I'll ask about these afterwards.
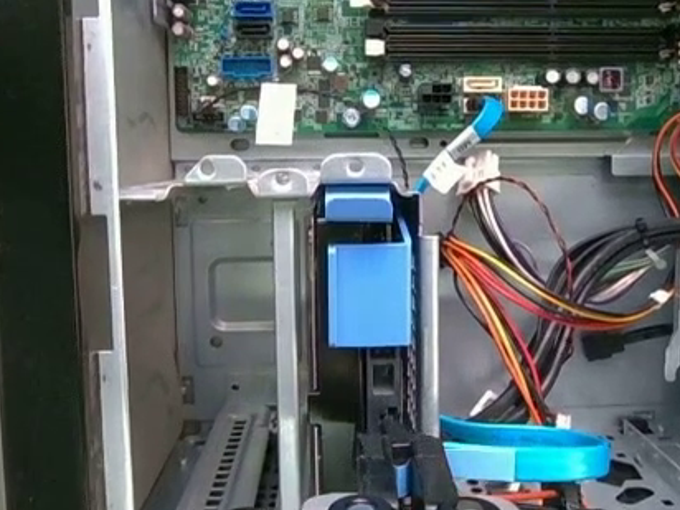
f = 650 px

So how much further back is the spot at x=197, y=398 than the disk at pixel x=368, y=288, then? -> Approximately 164mm.
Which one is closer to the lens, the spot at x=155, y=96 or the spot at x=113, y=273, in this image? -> The spot at x=113, y=273.
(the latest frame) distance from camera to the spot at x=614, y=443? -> Approximately 319mm.
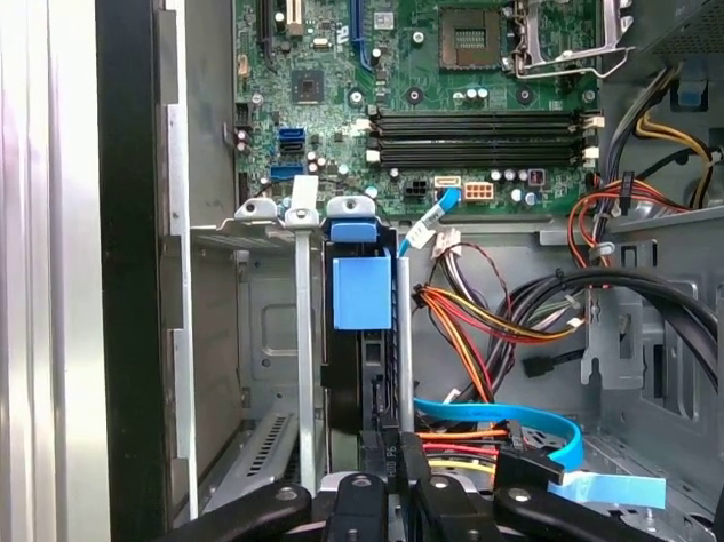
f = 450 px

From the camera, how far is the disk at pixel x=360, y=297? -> Approximately 165mm.
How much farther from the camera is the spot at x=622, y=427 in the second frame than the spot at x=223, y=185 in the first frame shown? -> 126mm.
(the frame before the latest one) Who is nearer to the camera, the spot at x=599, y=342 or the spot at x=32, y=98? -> The spot at x=32, y=98.
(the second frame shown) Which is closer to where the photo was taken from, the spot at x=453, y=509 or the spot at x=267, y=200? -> The spot at x=453, y=509.
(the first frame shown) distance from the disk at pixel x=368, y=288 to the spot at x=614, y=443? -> Approximately 216mm.
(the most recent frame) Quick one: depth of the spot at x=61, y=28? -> Approximately 321mm.
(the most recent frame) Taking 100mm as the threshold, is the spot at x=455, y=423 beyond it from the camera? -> Yes.
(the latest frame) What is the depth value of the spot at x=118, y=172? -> Approximately 148mm.
